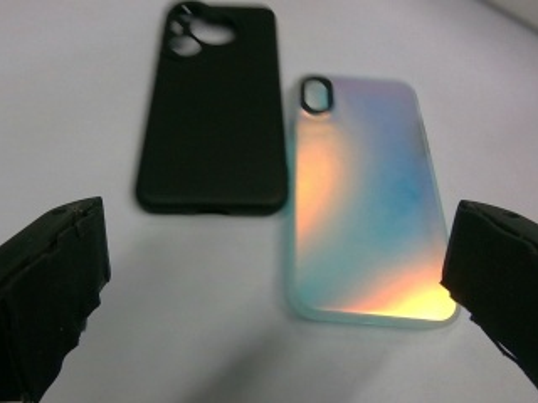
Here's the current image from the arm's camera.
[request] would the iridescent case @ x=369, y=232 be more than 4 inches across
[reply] No
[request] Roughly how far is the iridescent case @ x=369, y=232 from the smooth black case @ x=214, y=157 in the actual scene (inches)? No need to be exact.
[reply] roughly 3 inches
